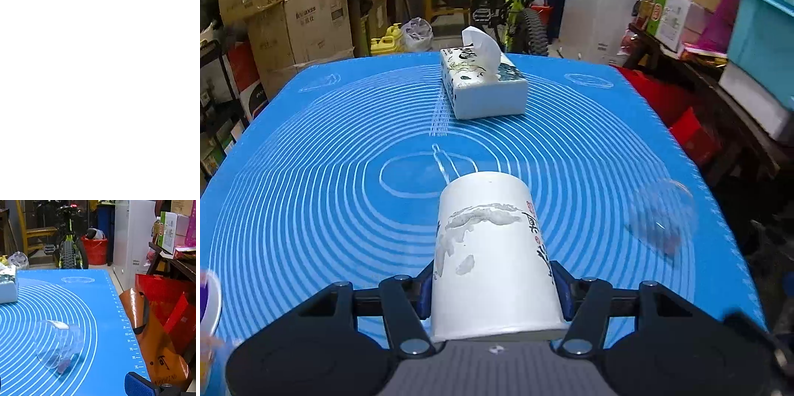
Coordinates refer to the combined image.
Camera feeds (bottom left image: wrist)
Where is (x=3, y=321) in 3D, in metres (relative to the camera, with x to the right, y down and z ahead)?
(-0.179, 0.042, 0.344)

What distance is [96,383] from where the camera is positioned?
0.760 feet

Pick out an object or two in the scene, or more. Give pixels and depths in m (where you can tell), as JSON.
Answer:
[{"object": "blue mat", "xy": [19, 380], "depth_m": 0.222}, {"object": "clear plastic cup", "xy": [60, 343]}]

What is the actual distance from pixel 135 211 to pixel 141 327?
1036 millimetres

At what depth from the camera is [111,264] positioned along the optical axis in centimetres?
228.3

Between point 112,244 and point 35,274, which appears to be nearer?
point 35,274

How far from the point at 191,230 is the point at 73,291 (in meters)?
0.64

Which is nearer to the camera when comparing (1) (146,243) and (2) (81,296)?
(2) (81,296)

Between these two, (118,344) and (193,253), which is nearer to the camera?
(118,344)

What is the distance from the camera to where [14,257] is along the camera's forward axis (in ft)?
6.13

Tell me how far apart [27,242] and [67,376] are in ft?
6.58

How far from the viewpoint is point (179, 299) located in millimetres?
805

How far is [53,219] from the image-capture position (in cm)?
294.7

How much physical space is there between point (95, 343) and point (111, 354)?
3.2 cm

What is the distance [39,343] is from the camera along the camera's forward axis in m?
0.29

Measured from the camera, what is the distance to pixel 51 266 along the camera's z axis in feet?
7.43

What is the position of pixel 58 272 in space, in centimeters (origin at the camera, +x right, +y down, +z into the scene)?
(-12.2, -8.4, 61.8)

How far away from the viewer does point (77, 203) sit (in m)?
2.60
